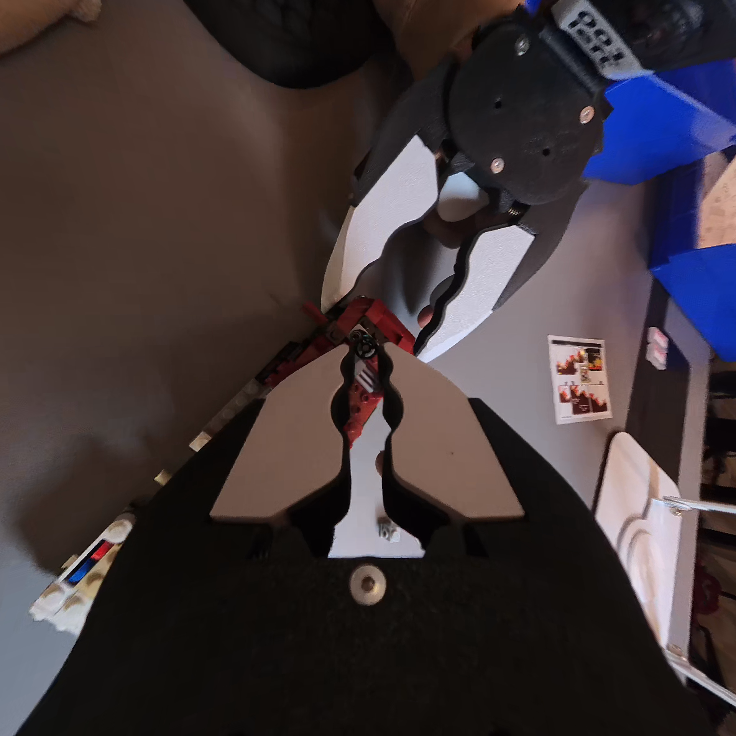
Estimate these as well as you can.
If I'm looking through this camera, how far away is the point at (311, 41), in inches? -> roughly 7.3 in
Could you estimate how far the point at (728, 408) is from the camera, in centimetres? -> roughly 230.5 cm
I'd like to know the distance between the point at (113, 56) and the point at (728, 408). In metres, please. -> roughly 3.573 m
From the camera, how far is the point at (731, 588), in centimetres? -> roughly 219.5 cm
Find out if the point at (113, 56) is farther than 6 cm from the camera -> yep
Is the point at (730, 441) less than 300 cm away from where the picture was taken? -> yep
